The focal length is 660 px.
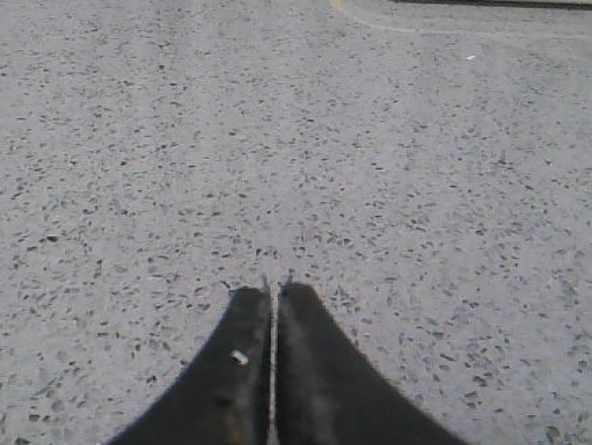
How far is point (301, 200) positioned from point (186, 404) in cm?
14.5

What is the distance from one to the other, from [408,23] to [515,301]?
20.7 cm

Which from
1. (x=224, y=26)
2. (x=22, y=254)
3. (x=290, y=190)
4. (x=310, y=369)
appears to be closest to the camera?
(x=310, y=369)

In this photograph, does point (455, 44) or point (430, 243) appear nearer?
point (430, 243)

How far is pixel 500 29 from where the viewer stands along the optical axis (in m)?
0.355

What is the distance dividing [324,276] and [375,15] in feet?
0.704

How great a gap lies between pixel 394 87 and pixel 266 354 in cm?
21.0

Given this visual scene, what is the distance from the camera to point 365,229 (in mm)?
213

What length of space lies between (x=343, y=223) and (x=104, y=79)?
13.3 cm

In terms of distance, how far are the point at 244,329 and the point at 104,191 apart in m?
0.130

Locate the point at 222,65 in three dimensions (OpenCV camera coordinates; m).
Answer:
(-0.034, -0.072, 0.299)

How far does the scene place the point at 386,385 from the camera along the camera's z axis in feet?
0.293

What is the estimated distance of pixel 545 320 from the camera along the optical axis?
0.616 feet

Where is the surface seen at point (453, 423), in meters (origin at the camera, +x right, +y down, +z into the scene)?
(0.036, 0.046, 0.160)

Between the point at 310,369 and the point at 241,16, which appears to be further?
the point at 241,16

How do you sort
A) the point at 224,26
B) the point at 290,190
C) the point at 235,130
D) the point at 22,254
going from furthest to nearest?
the point at 224,26 → the point at 235,130 → the point at 290,190 → the point at 22,254

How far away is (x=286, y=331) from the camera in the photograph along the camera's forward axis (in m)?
0.106

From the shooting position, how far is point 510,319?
0.614ft

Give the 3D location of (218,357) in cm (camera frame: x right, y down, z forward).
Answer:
(-1.1, 1.9, 9.5)

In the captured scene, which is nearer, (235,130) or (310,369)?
(310,369)

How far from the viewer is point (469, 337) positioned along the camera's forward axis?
0.181 m

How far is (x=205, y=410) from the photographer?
0.081m

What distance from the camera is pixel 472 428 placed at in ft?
0.523
